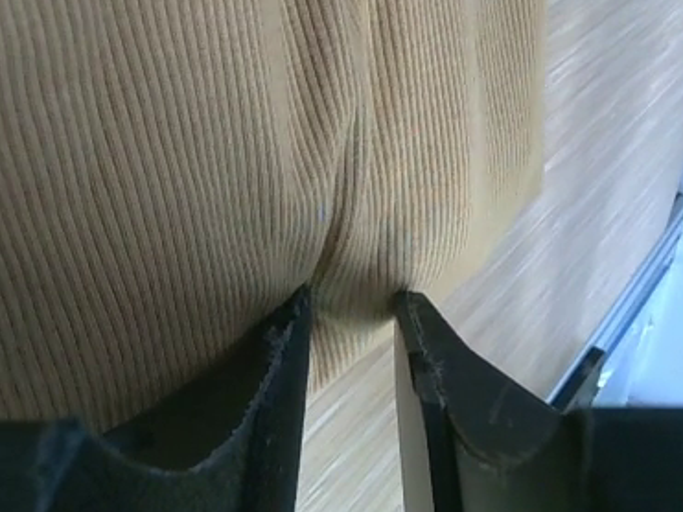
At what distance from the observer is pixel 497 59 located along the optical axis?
0.630ft

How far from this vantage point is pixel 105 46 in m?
0.10

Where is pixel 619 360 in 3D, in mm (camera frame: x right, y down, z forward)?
(244, 91, 630)

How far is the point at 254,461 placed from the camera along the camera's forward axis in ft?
0.24

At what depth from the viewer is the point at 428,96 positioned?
0.539ft

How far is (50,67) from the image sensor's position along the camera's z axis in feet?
0.33

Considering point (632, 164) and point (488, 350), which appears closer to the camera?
point (488, 350)

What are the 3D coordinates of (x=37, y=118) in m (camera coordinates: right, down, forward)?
(-0.043, -0.019, 0.102)

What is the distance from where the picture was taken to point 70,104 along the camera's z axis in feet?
0.34

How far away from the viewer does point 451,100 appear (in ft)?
0.56

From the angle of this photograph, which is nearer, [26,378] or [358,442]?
[26,378]

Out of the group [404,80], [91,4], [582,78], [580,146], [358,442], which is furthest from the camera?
[580,146]

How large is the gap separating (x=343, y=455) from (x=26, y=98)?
7.18 inches

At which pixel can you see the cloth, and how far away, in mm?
(111, 39), 106 mm

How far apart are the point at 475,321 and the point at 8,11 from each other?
244 millimetres

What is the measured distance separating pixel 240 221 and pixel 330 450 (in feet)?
0.42

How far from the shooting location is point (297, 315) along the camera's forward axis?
122mm

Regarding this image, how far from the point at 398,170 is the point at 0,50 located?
0.301ft
